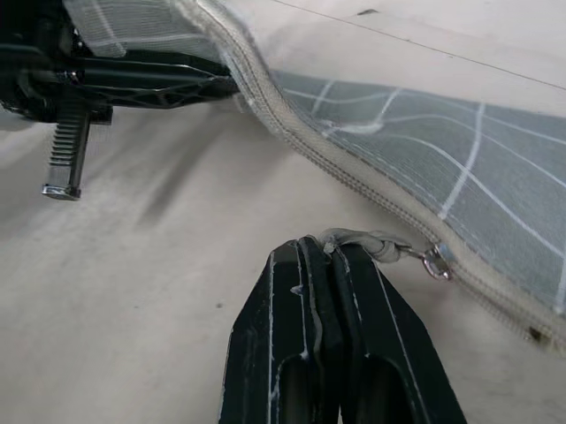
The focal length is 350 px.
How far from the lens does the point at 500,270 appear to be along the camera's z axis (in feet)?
0.281

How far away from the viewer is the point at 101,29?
0.405 ft

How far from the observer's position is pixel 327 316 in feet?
0.211

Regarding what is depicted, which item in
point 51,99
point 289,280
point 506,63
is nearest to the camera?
point 289,280

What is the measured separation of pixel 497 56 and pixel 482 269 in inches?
6.80

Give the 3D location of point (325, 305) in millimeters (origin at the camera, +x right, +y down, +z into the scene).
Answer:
(9, 18, 66)

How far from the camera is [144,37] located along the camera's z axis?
0.124 meters

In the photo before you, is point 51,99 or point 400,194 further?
point 51,99

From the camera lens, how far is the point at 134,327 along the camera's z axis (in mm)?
154

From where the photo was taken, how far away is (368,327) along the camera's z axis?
0.197 feet

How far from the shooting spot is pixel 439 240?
8.5cm

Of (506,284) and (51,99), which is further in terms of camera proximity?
(51,99)

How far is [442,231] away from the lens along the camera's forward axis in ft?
0.275

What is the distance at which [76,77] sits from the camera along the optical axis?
13.4 cm

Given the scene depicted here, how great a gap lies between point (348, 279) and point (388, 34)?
213 mm

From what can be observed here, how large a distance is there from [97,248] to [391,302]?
16.5 centimetres

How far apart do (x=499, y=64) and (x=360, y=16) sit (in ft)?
0.328

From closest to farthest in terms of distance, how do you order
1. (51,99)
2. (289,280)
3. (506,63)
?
(289,280), (51,99), (506,63)

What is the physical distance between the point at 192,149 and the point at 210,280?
83 millimetres

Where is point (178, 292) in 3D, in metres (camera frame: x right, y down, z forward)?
(-0.046, 0.037, 0.158)

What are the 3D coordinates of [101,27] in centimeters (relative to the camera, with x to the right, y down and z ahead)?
(-6.3, -6.5, 12.3)

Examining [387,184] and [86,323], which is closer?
[387,184]
